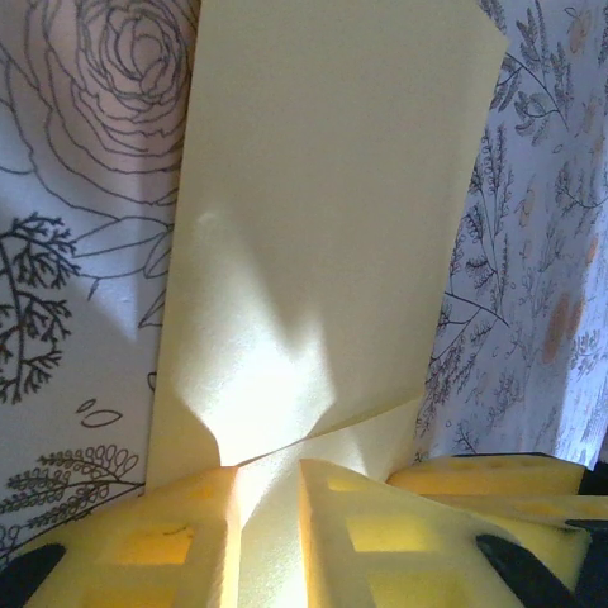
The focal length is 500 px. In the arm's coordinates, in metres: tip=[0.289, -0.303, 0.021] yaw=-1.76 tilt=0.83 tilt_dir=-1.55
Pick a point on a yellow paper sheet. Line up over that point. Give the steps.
Yellow paper sheet: pixel (338, 113)
Where the gripper would land: (247, 472)
Gap right in the image ≈ 0.024 m
Gap up in the image ≈ 0.068 m
Image right, in the arm's axes = (cos(yaw), sin(yaw)) = (cos(-1.76), sin(-1.76)) = (-0.188, -0.982)
Image up, in the arm's axes = (-sin(yaw), cos(yaw)) = (0.982, -0.188)
Move = gap right * image right + gap up * image up = 0.024 * (-0.188, -0.982) + 0.068 * (0.982, -0.188) = (0.062, -0.036) m
Target = tip + move = (0.289, -0.303) + (0.062, -0.036) = (0.351, -0.339) m
Length of the move = sqrt(0.062^2 + (-0.036)^2) = 0.072 m
Lined up before moving (within 0.02 m)? 0.072 >= 0.02, so no
